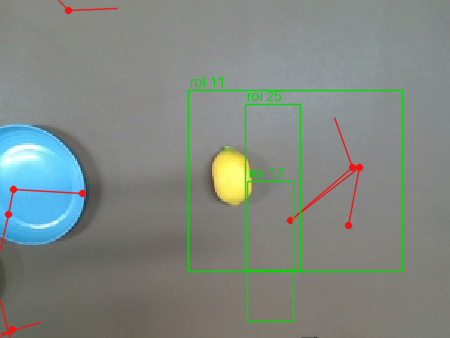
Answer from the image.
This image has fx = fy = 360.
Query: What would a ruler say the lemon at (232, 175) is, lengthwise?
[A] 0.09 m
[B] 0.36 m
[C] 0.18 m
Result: A
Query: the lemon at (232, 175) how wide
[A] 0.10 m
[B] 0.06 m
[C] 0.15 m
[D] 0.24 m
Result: B
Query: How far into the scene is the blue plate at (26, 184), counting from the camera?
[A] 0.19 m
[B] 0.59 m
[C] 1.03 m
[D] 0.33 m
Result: B
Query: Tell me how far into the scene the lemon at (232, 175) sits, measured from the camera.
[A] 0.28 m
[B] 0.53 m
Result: B
